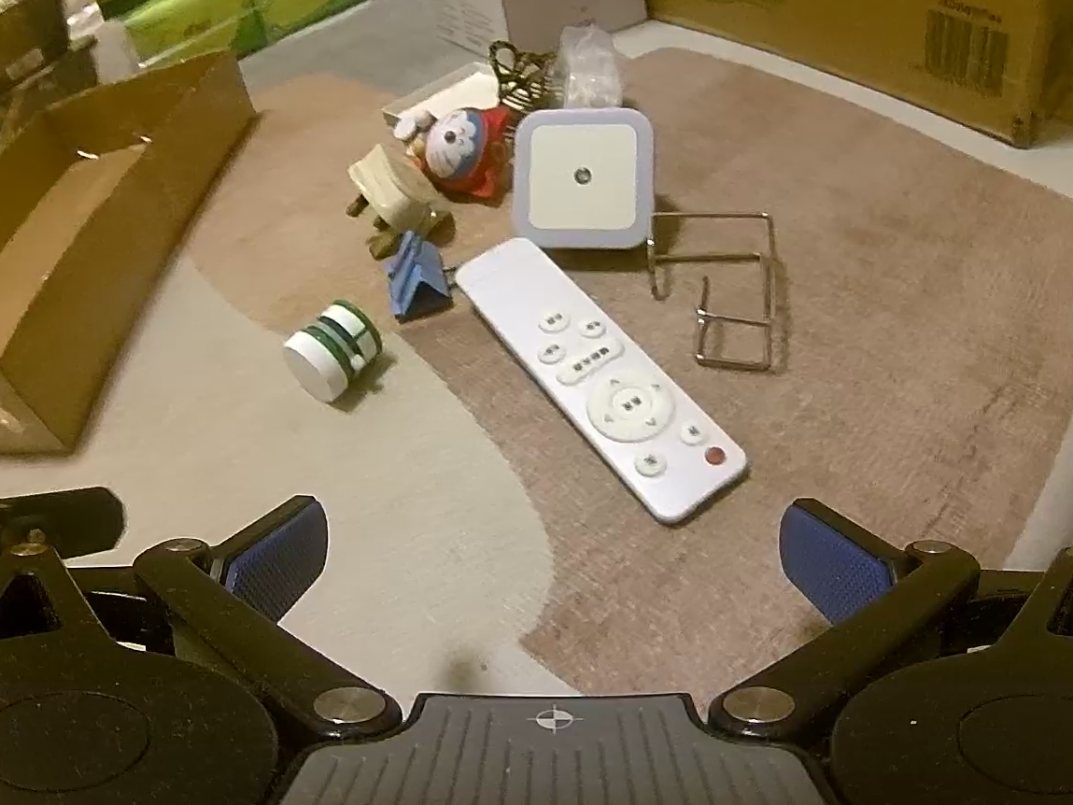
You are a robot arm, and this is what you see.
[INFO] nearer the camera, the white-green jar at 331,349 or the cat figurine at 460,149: white-green jar
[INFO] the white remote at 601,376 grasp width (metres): 0.04
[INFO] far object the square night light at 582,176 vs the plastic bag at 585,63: plastic bag
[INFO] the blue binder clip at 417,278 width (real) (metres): 0.03
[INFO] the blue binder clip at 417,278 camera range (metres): 0.30
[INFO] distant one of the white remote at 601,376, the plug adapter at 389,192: plug adapter
